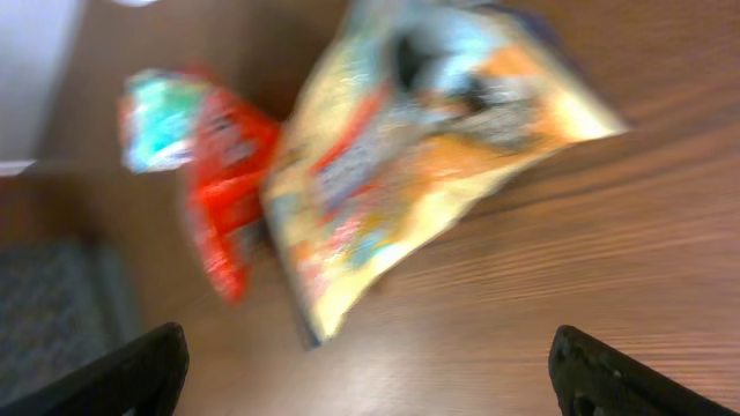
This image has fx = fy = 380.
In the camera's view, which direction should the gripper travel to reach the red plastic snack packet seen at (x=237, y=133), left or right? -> left
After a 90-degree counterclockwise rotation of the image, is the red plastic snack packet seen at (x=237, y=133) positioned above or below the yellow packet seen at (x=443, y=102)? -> below
